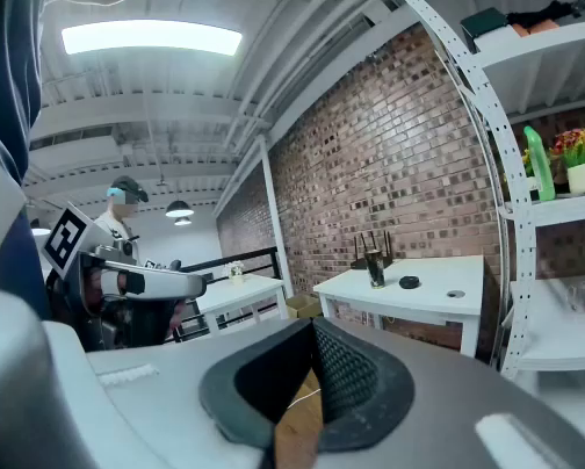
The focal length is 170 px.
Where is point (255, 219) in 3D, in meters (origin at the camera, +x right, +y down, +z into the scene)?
(-0.630, -0.248, 3.003)

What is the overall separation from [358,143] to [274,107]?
153.2cm

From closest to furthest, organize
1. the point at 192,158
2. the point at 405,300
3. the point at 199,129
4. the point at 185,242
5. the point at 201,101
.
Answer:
the point at 405,300, the point at 201,101, the point at 199,129, the point at 192,158, the point at 185,242

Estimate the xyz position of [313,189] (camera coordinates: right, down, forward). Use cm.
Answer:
(20.8, -44.6, 169.5)

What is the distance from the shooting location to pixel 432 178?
801 millimetres

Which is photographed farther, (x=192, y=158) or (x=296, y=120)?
(x=192, y=158)

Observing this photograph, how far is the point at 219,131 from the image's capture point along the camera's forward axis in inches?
96.74

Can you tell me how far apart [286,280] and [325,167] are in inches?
56.14

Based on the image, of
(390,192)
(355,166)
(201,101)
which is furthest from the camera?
(201,101)

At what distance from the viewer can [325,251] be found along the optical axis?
1714mm

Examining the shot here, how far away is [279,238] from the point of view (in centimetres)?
216.2

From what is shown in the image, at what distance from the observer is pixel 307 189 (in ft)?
5.86

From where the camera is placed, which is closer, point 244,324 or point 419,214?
point 419,214

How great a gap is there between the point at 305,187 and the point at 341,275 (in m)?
1.07

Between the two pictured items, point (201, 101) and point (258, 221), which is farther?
point (258, 221)

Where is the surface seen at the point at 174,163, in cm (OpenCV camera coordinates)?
(-224.7, -131.3, 291.3)

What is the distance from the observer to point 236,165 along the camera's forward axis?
350.6 centimetres

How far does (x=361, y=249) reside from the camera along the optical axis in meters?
1.34

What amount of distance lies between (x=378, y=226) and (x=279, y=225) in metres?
1.27

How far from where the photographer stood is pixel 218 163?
3.34 metres

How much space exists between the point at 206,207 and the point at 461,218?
5190 mm

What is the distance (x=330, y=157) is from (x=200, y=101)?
1.67m

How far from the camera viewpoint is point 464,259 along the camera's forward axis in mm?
671
